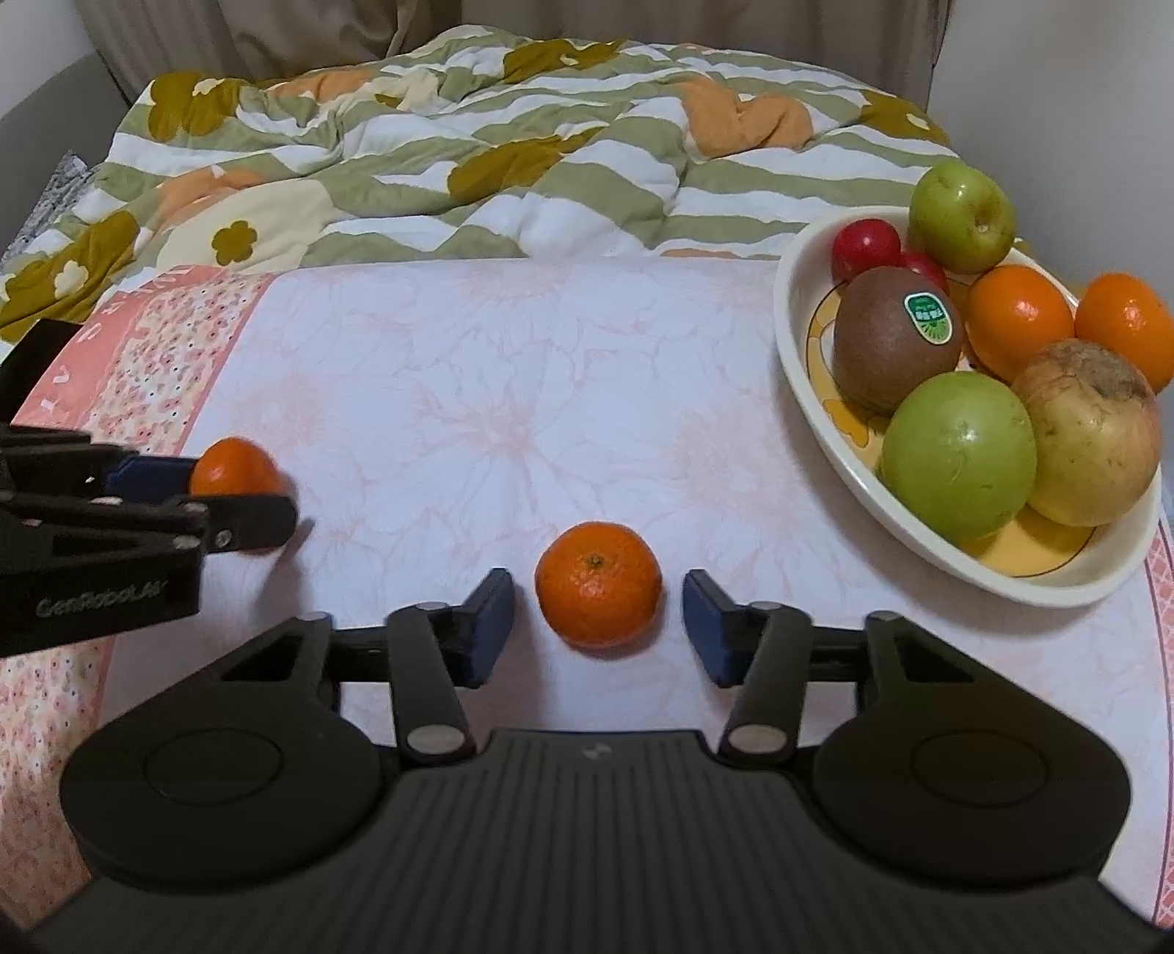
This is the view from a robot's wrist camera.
Question: Suppose this photo were printed on window glass so it reads correctly from indoors. Seen from indoors, is the small orange fruit located at <596, 581> to the right or left of the green apple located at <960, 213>?
Answer: left

Question: If you index the photo as a matrix with rows counted from the top, does the small orange fruit located at <596, 581> sit in an earlier row than the green apple?
Answer: no

Question: Looking from the camera, where would a wedge on the small orange fruit located at <596, 581> stop it from drifting sideways into the green apple, right or left?
Answer: right

Question: Starting a slow upward pan at the bottom of the picture, which would a viewer see before the other: the green apple or the small orange fruit located at <596, 581>?
Answer: the small orange fruit

